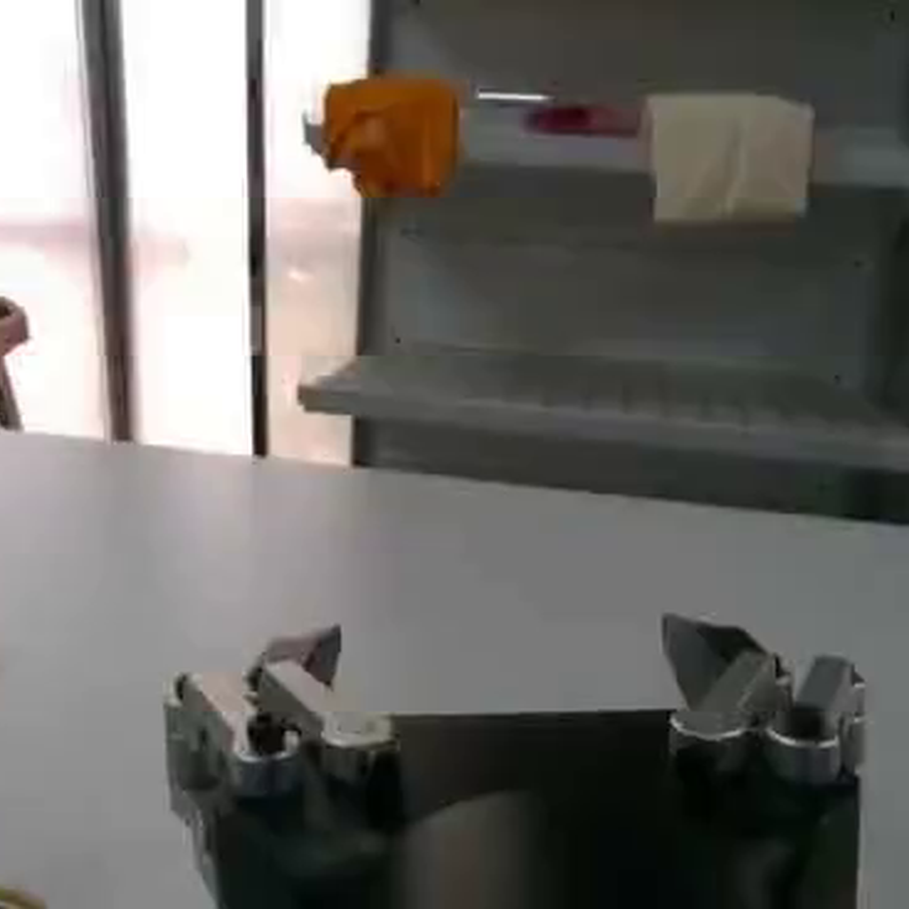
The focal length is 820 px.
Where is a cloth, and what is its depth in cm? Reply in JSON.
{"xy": [729, 139], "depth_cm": 102.4}
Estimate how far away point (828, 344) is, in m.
1.41
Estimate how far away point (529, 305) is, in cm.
148.1
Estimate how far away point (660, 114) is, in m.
1.03
